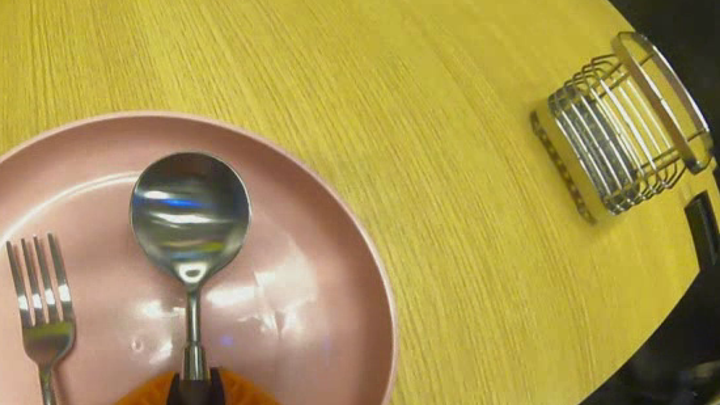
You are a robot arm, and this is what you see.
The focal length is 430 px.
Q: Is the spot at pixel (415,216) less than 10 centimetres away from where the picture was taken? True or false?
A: false
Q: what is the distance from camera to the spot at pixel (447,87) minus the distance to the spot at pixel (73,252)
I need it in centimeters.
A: 12.9 centimetres
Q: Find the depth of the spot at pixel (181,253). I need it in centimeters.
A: 13.9 centimetres
